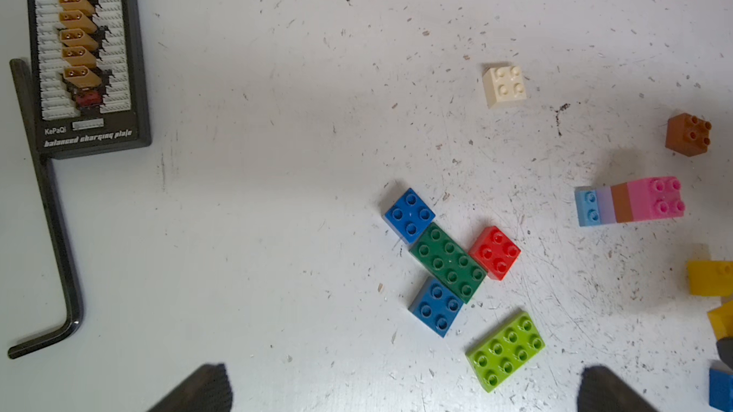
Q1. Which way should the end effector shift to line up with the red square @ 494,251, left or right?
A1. Right

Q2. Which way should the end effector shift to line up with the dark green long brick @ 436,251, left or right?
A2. Right

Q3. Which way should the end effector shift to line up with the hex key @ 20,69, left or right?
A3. Left

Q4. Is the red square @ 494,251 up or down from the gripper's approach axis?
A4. Down

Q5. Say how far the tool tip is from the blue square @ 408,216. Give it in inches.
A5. Around 8.0 inches

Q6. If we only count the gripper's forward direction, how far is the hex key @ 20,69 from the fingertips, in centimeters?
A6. Around 22.0 centimeters

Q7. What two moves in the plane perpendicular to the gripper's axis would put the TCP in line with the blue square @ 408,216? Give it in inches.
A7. Right by 0.1 inches, down by 2.8 inches

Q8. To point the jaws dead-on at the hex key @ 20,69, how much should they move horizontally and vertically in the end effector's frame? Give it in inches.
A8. Left by 11.5 inches, up by 1.3 inches

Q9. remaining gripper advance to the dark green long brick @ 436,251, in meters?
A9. Around 0.186 meters

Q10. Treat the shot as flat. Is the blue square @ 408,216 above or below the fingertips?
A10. Above

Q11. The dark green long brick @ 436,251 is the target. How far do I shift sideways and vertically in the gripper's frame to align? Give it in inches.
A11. Right by 1.1 inches, down by 4.0 inches

